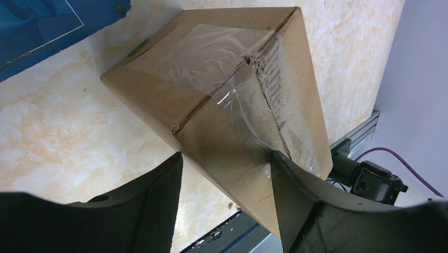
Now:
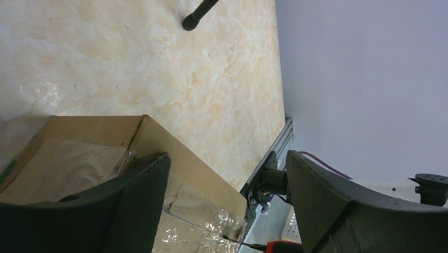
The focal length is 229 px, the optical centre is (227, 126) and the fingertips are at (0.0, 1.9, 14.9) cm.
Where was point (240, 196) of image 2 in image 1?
[329, 155]
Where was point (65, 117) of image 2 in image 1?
[199, 10]
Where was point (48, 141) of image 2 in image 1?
[181, 26]
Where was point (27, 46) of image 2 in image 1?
out of view
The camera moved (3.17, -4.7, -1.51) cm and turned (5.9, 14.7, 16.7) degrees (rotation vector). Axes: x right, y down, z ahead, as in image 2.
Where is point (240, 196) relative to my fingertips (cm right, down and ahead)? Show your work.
Same point in image 1: (329, 155)
Lens distortion: small
With the camera's turn undone = (329, 155) rotated by (-5.9, -14.7, -16.7) degrees = (273, 155)
Disparity in y = 155 − 196 = -41 px
Pixels from centre = 155 − 126 = 29 px
Depth = (focal length × move down − pixels from centre × move ahead) ÷ disparity = (229 × (-4.7) − 29 × (-1.51)) ÷ (-41) = (-1076.3 − (-43.79)) ÷ (-41) = -1032.51 ÷ (-41) = 25.2 cm
Right of the camera = (x − centre x) × depth ÷ focal length = (240 − 227) × 25.2 ÷ 229 = 1.4 cm
Down from the camera = (y − centre y) × depth ÷ focal length = (196 − 126) × 25.2 ÷ 229 = 7.7 cm
Offset = (right, down, depth) − fingertips = (1.4, 7.7, 25.2) − (0.0, 1.9, 14.9) = (1.4, 5.8, 10.3) cm
If I closed now, would that point be between the fingertips? no
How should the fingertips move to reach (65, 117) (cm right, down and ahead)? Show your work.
Same point in image 1: (199, 10)
Lens distortion: small
With the camera's turn undone = (199, 10) rotated by (-5.9, -14.7, -16.7) degrees = (108, 52)
Disparity in y = 52 − 117 = -65 px
Pixels from centre = 52 − 126 = -74 px
Depth = (focal length × move down − pixels from centre × move ahead) ÷ disparity = (229 × (-4.7) − (-74) × (-1.51)) ÷ (-65) = (-1076.3 − 111.74) ÷ (-65) = -1188.04 ÷ (-65) = 18.3 cm
Right of the camera ≈ -13.2 cm
Down from the camera ≈ -0.7 cm
Offset = (right, down, depth) − fingertips = (-13.2, -0.7, 18.3) − (0.0, 1.9, 14.9) = (-13.2, -2.6, 3.4) cm
If I closed now, would that point be between the fingertips? no
